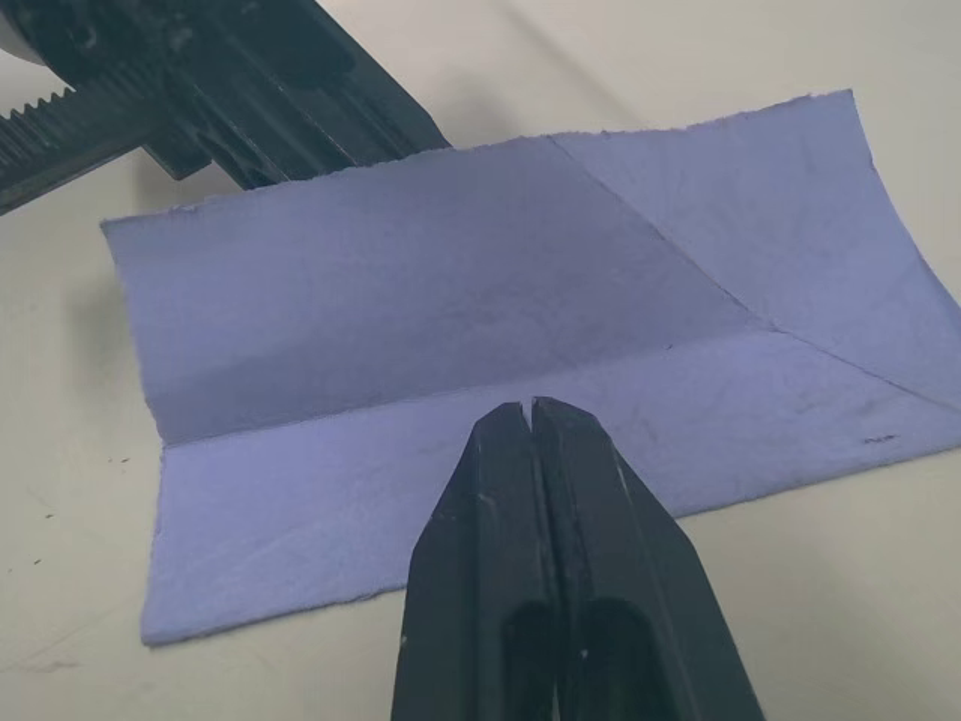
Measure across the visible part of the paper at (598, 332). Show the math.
True size ≈ 15.0 cm
Edge pixels: (159, 428), (923, 261)
Apparent size = √((923 − 159)² + (428 − 261)²) = 782 px
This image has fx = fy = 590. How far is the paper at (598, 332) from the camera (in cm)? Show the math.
Depth = focal length × true size ÷ apparent size = 590 × 15.0 ÷ 782 = 11.3 cm
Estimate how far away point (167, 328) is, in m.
0.093
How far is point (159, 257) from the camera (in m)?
0.092
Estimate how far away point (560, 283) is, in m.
0.110
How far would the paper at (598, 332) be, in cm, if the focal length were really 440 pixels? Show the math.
Depth = focal length × true size ÷ apparent size = 440 × 15.0 ÷ 782 = 8.4 cm
